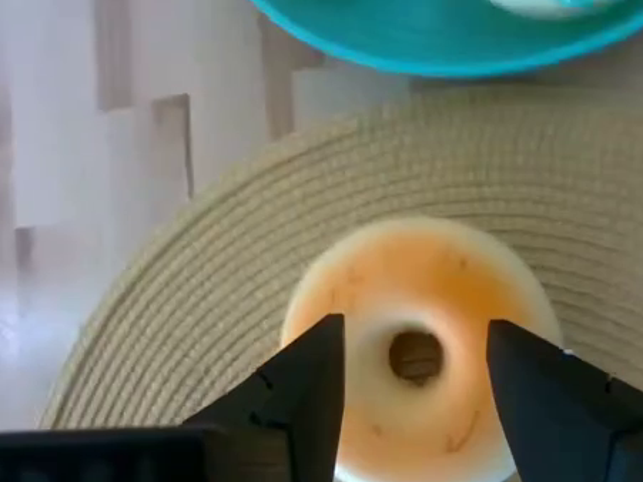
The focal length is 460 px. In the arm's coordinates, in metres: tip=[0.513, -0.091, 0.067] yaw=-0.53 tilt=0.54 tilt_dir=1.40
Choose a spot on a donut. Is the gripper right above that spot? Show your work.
Donut: at (419, 278)
Where the gripper would land: (431, 336)
Gap right in the picture: about -0.002 m
Gap up in the picture: about 0.015 m
Picture right, in the arm's axes = (cos(yaw), sin(yaw)) = (cos(-0.53), sin(-0.53)) = (0.863, -0.506)
Picture up, in the arm's axes = (-sin(yaw), cos(yaw)) = (0.506, 0.863)
Move = gap right * picture right + gap up * picture up = -0.002 * (0.863, -0.506) + 0.015 * (0.506, 0.863) = (0.006, 0.014) m
New position = tip + move = (0.513, -0.091) + (0.006, 0.014) = (0.519, -0.077) m
Distance to move = sqrt(0.006^2 + 0.014^2) = 0.015 m
Lined up (within 0.02 m)? 0.015 < 0.02, so yes
